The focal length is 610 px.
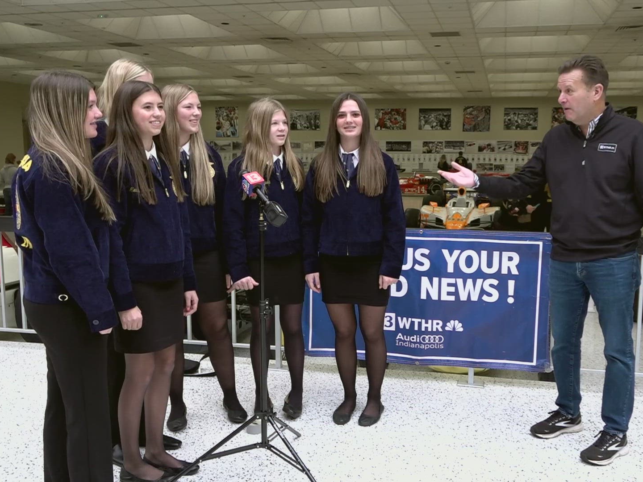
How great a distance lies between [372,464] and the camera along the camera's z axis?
2.86 meters

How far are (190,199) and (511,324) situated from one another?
210 centimetres

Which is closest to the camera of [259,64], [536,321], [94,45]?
[536,321]

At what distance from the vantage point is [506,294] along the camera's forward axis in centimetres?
372

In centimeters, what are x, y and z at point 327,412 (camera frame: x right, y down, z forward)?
(4, 98, 347)

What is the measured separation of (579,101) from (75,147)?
211cm

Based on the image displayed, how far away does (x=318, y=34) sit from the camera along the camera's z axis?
1393 cm

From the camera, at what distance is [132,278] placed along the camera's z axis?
8.01 feet

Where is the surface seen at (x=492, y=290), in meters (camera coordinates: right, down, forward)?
(1.06, 0.31, 3.74)

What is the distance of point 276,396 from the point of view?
12.3 feet

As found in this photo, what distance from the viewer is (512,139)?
2929 cm

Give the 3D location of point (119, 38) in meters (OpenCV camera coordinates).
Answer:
(-4.91, -4.93, 15.10)

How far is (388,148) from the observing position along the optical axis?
31.1 m

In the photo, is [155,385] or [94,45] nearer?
[155,385]

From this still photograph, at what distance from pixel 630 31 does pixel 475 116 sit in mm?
17223

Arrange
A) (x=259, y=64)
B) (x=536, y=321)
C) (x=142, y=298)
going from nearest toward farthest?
1. (x=142, y=298)
2. (x=536, y=321)
3. (x=259, y=64)

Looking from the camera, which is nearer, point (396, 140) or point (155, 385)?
point (155, 385)

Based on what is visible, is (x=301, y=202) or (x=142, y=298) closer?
(x=142, y=298)

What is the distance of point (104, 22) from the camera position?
46.2 ft

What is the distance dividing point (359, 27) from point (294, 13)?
145 cm

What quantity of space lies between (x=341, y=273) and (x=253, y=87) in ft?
78.7

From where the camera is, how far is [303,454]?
297 cm

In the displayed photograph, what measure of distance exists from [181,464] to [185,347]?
8.97 ft
